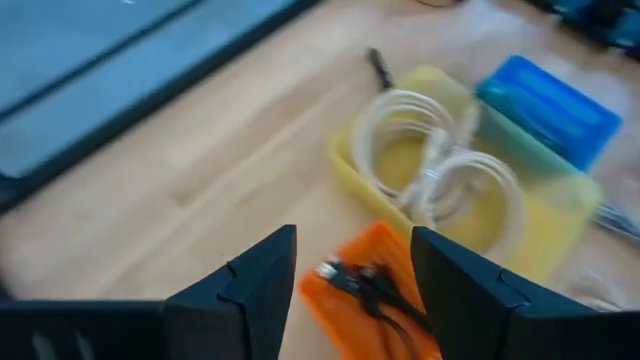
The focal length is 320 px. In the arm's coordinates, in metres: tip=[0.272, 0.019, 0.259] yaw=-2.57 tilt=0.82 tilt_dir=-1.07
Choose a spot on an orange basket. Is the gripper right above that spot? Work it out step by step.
Orange basket: at (375, 289)
Where the gripper would land: (318, 308)
Error right in the image: about 0.062 m
Error up in the image: about 0.021 m
Image right, in the arm's axes = (cos(yaw), sin(yaw)) = (cos(-2.57), sin(-2.57)) = (-0.841, -0.541)
Image up, in the arm's axes = (-sin(yaw), cos(yaw)) = (0.541, -0.841)
Move = error right * image right + error up * image up = 0.062 * (-0.841, -0.541) + 0.021 * (0.541, -0.841) = (-0.041, -0.051) m
New position = tip + move = (0.272, 0.019) + (-0.041, -0.051) = (0.231, -0.032) m
Distance to move = sqrt((-0.041)^2 + (-0.051)^2) = 0.065 m
Lined up (within 0.02 m)? 0.065 >= 0.02, so no
